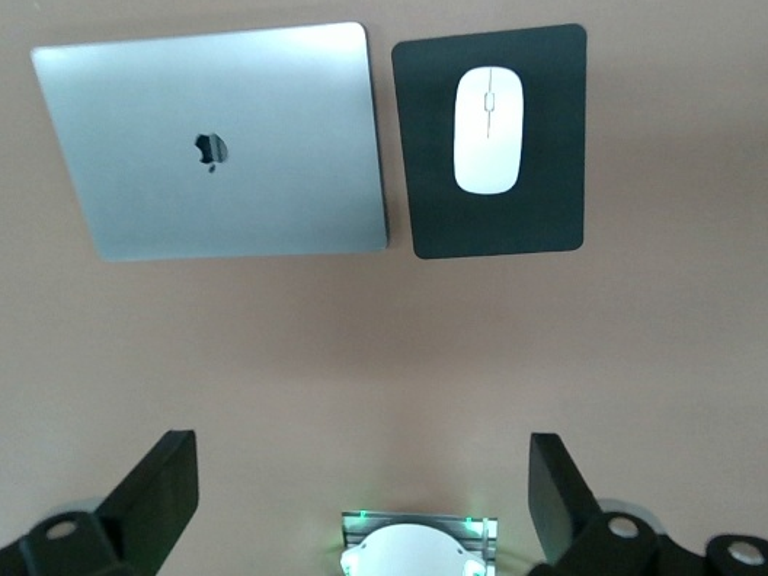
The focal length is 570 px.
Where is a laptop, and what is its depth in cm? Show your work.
Pixel: (223, 143)
Opposite edges: (201, 35), (218, 256)
Span in the image = sqrt((218 - 201)^2 + (256 - 35)^2) = 222 px
Real span: about 21.2 cm
Distance from the camera = focal length * real span / span in the image = 570 * 21.2 / 222 = 54.4 cm
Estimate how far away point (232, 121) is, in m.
0.508
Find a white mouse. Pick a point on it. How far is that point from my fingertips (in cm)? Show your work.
Where the fingertips would meet: pixel (364, 446), depth: about 16.4 cm
White mouse: pixel (490, 106), depth: about 47.3 cm
Ahead = object depth - fingertip depth = 47.3 - 16.4 = 30.9 cm
Right of the fingertips: about 8.6 cm
Down from the fingertips: about -16.8 cm
Total distance = sqrt(ahead^2 + right^2 + down^2) = sqrt(30.9^2 + 8.6^2 + (-16.8)^2) = 36.2 cm
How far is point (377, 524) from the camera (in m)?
0.725
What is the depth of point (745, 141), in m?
0.486
